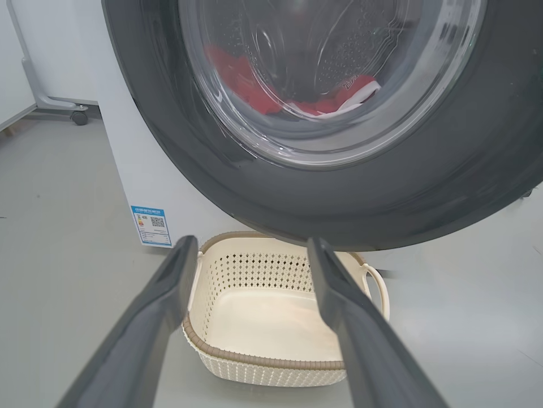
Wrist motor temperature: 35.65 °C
> How far does the camera sit from the spot at pixel (443, 287)?
Approx. 61.8 cm.
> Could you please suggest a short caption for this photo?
Gripper above a basket by a washer
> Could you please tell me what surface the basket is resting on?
A smooth grey floor
> The spot at pixel (227, 224) from the spot at pixel (30, 163), distance?
Approx. 77.5 cm.
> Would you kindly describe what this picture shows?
A two-fingered gripper is held over an empty cream basket on the floor, in front of a white washing machine with a dark round door and something red and white visible through the glass.
> Can you tell how far the spot at pixel (511, 362) is from the camera?
Approx. 49.2 cm.
> From the point at pixel (245, 91), how far is the washing machine at pixel (121, 170)?
Approx. 25.2 cm.
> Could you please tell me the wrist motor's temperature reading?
35.65 °C
